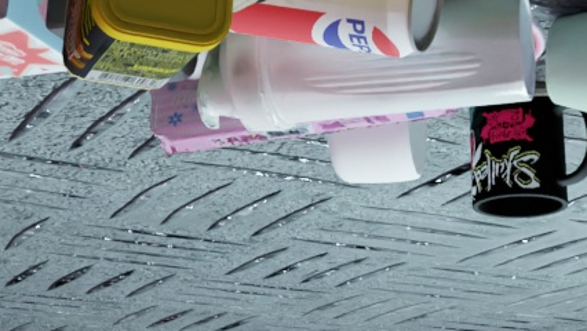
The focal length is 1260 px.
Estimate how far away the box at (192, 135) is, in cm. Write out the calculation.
Opposite edges: (162, 149), (454, 110)
Real size ≈ 22.0 cm
Apparent size = √((454 - 162)² + (149 - 110)²) = 295 px
Depth = focal length × real size / apparent size = 1260 × 22.0 / 295 = 94.0 cm
